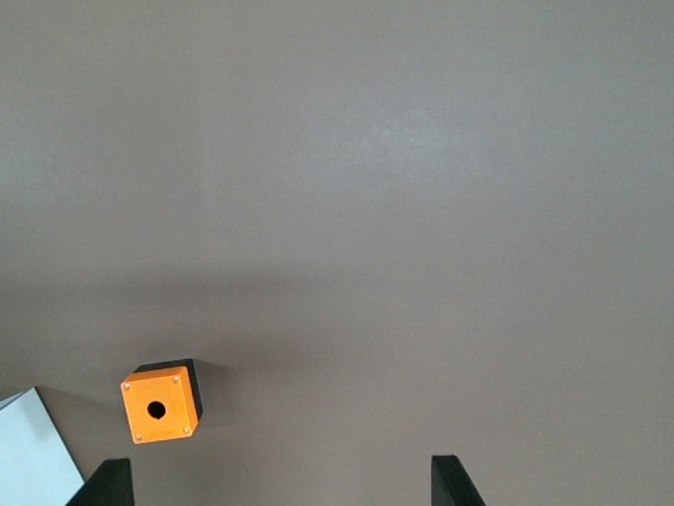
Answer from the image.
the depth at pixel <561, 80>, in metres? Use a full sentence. The distance between the lens and pixel <561, 80> is 0.613 metres.
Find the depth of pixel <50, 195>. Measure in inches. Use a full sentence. From where the picture was taken, pixel <50, 195> is about 24.0 inches away.
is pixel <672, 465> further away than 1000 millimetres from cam Nope
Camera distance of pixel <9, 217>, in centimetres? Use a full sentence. The depth of pixel <9, 217> is 61.0 centimetres.
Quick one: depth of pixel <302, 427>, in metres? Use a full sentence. The estimated depth of pixel <302, 427> from the camera is 0.653 metres.
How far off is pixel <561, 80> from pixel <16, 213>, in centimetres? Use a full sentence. Going straight from pixel <16, 213> to pixel <561, 80> covers 67.5 centimetres.
